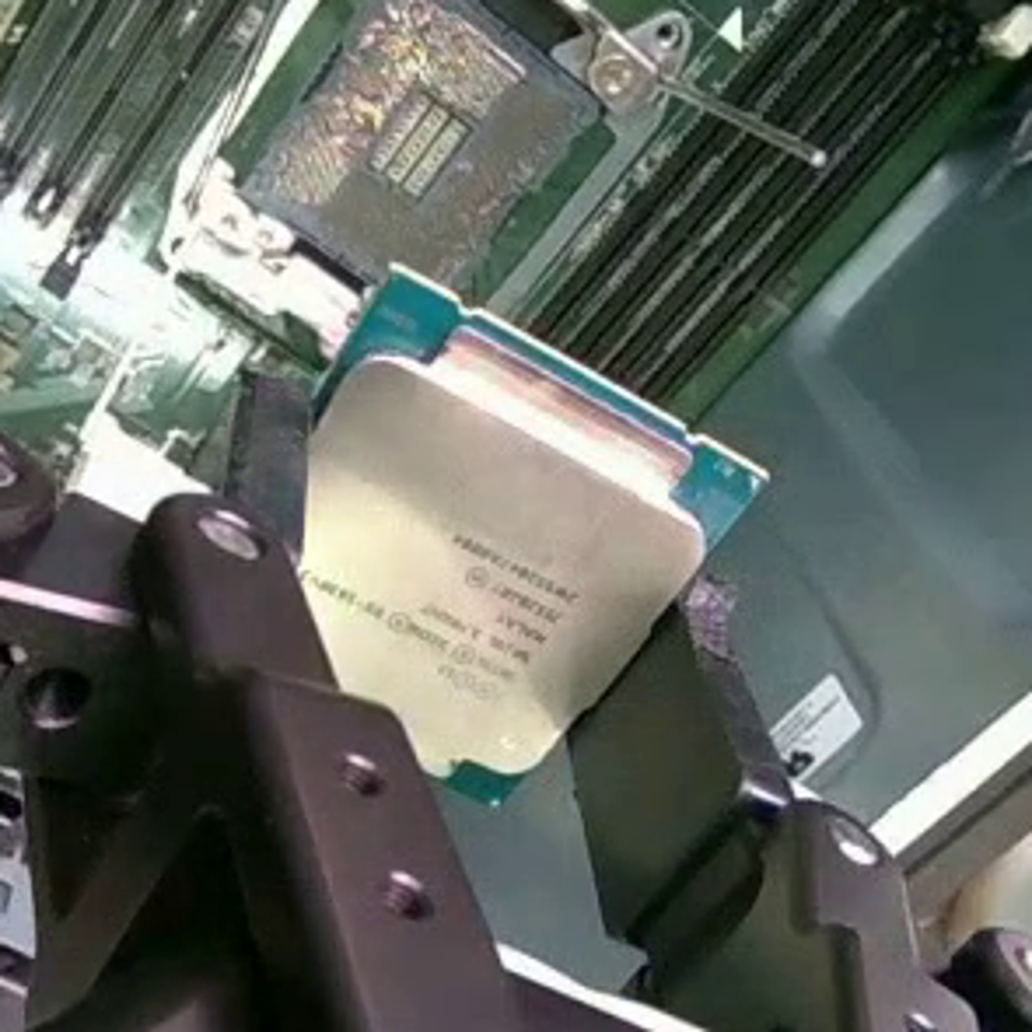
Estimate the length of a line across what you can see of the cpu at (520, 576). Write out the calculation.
Actual size ≈ 4.2 cm
Edges: (306, 452), (639, 645)
Size in pixels = √((639 - 306)² + (645 - 452)²) = 385 px
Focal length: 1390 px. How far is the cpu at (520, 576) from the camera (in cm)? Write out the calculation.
Depth = focal length · actual size / size in pixels = 1390 · 4.2 / 385 = 15.2 cm
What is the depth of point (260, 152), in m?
0.287
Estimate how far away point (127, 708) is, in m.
0.107
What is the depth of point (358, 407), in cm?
13.5
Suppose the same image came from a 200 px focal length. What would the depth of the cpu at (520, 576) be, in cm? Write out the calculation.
Depth = focal length · actual size / size in pixels = 200 · 4.2 / 385 = 2.2 cm
